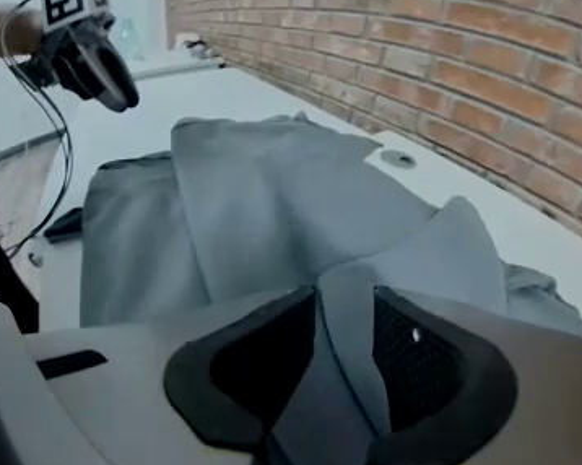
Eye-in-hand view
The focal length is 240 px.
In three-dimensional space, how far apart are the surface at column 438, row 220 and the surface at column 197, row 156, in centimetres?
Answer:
I get 30.3 centimetres.
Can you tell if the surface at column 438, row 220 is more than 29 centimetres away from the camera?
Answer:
nope
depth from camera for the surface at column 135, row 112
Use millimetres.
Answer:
Approximately 547 millimetres.
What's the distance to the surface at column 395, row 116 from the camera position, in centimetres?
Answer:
Roughly 47.1 centimetres from the viewpoint.
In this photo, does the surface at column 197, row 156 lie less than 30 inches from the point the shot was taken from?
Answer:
yep
